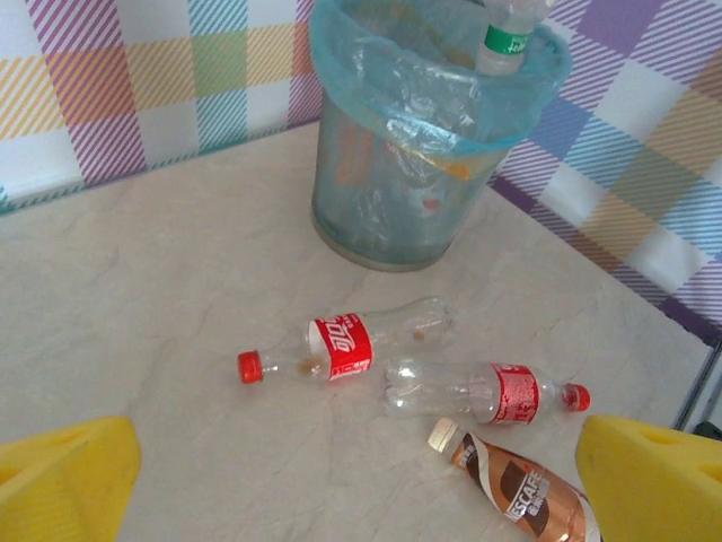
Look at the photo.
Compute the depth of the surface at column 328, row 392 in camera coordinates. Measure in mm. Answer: 466
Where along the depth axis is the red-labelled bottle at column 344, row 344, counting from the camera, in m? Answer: 0.440
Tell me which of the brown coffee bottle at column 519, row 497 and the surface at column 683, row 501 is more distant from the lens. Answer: brown coffee bottle at column 519, row 497
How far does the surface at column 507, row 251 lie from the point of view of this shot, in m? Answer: 0.679
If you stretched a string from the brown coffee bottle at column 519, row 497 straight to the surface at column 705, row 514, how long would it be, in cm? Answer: 37.3
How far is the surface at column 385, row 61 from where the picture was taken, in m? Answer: 0.380
